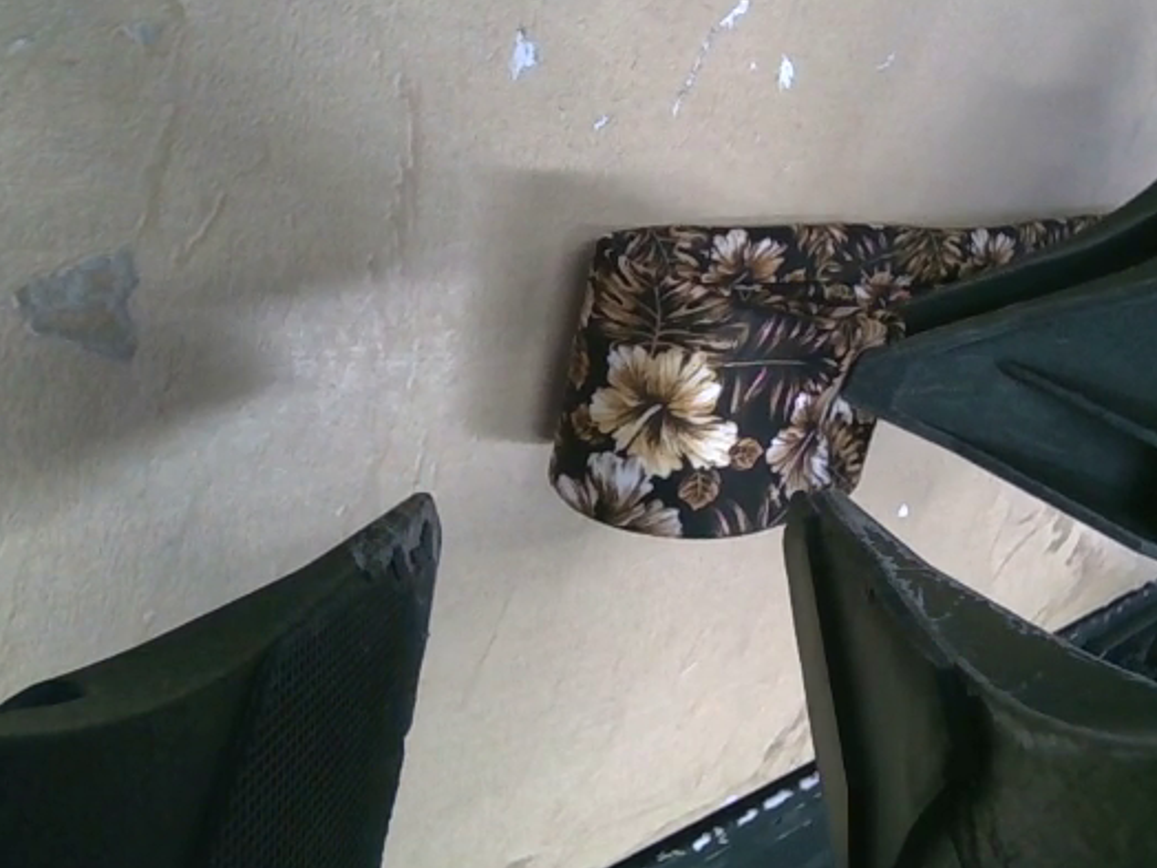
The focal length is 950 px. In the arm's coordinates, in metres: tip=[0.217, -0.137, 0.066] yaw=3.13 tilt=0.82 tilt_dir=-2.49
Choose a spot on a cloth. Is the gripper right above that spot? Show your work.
Cloth: at (734, 312)
Where the gripper would land: (450, 396)
Gap right in the picture: about 0.047 m
Gap up in the picture: about 0.017 m
Picture right, in the arm's axes = (cos(yaw), sin(yaw)) = (cos(3.13), sin(3.13)) = (-1.000, 0.012)
Picture up, in the arm's axes = (-sin(yaw), cos(yaw)) = (-0.012, -1.000)
Move = gap right * picture right + gap up * picture up = 0.047 * (-1.000, 0.012) + 0.017 * (-0.012, -1.000) = (-0.047, -0.016) m
New position = tip + move = (0.217, -0.137) + (-0.047, -0.016) = (0.170, -0.153) m
Length of the move = sqrt((-0.047)^2 + (-0.016)^2) = 0.050 m
Lined up (within 0.02 m)? 0.050 >= 0.02, so no
